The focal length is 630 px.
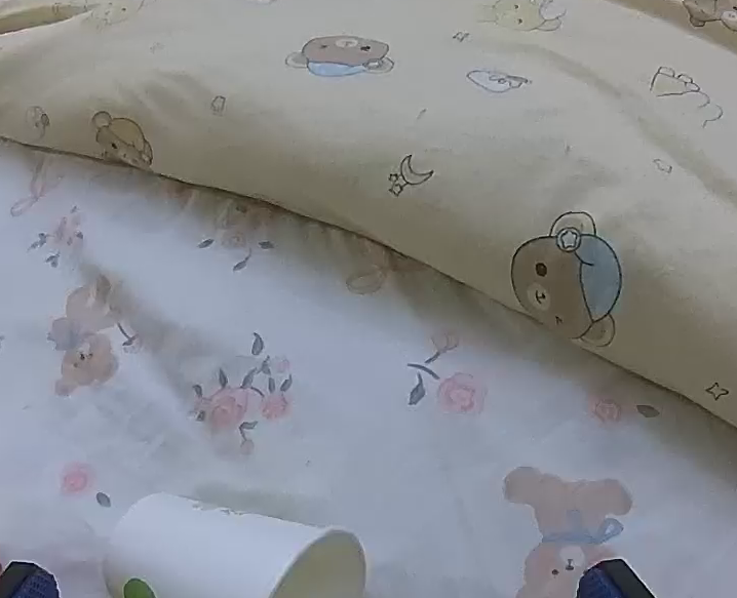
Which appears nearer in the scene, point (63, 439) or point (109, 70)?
point (63, 439)

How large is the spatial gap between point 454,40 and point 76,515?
324mm

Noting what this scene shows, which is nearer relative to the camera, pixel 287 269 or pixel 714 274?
pixel 714 274

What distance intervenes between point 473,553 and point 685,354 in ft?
0.379

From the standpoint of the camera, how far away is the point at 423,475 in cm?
24.9

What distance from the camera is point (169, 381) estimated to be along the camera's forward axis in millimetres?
302

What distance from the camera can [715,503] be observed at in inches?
8.85

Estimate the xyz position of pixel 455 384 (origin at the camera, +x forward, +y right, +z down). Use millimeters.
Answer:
(273, 38, 37)

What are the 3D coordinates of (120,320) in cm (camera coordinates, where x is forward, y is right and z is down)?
(33.0, -13.6, 1.0)

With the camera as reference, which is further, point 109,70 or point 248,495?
point 109,70

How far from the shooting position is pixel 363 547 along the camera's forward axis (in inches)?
9.23

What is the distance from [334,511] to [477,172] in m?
0.155

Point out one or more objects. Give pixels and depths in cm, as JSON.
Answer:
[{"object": "cream quilt", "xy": [548, 66], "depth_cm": 31.7}]

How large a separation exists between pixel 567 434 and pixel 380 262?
0.130 m

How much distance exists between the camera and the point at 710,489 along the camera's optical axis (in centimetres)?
22.8

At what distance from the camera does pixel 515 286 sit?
0.266 meters

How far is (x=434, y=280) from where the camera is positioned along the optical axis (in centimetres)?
31.4

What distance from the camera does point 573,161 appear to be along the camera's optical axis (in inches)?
10.32
